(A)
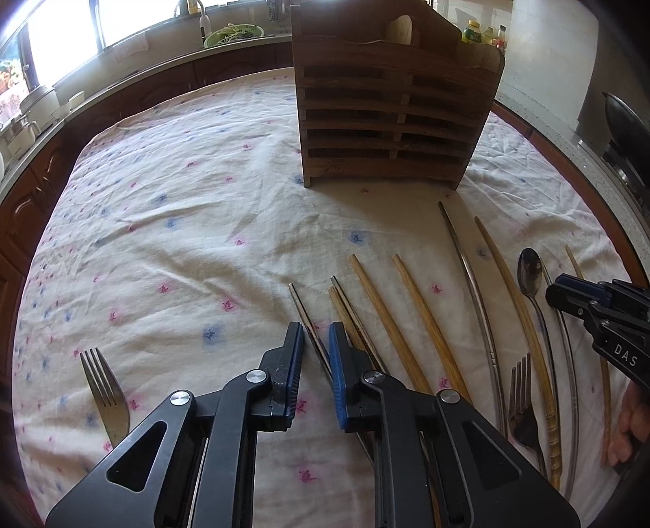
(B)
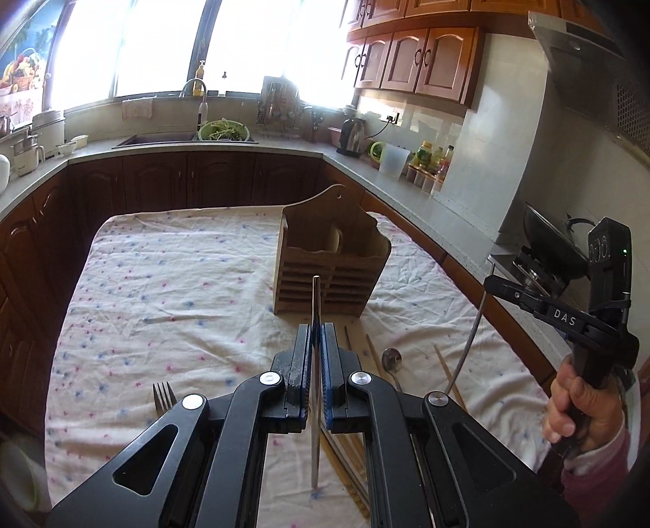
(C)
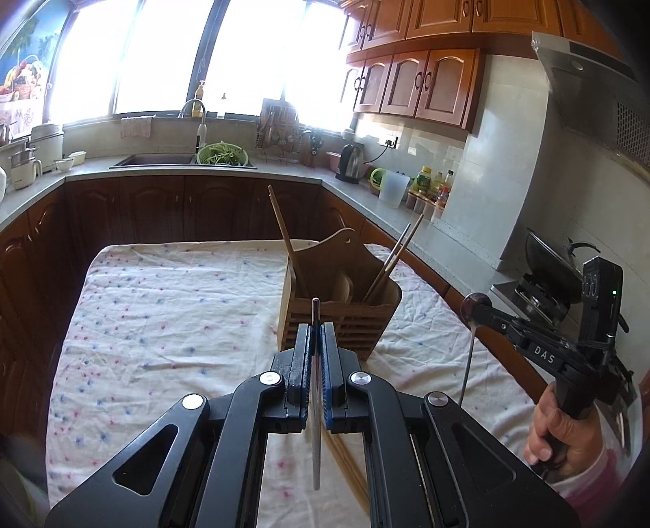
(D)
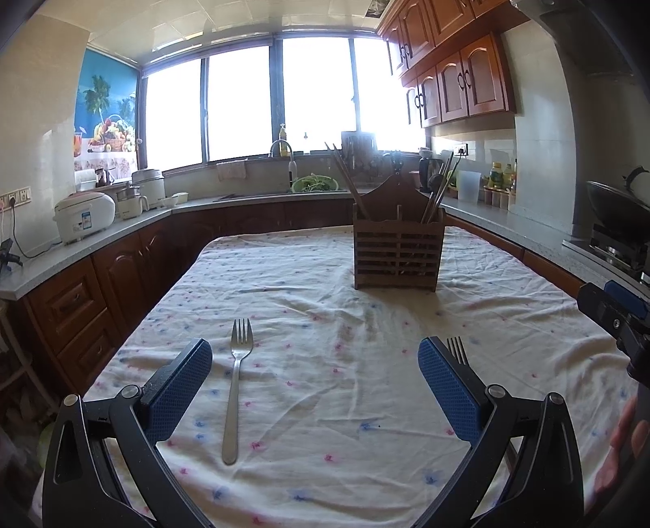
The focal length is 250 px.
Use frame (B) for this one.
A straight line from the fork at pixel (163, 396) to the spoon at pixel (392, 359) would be 29.6 cm long.
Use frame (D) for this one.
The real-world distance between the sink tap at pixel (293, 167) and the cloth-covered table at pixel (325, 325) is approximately 157.0 cm.
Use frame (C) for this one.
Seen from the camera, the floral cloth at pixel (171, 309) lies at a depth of 36.6 cm.
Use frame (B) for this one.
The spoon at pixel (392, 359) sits 32.2 cm from the camera.
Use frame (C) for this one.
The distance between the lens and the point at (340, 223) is 115.1 cm.
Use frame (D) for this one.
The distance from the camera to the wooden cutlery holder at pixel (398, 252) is 37.5 cm.
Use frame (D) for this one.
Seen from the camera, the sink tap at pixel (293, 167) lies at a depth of 167.5 cm.
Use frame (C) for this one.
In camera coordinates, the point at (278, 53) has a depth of 137.0 cm.
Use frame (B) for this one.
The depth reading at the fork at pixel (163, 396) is 21.3 cm.
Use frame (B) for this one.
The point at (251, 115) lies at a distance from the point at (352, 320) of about 159.9 cm.
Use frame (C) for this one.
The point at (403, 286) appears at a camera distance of 59.1 cm.
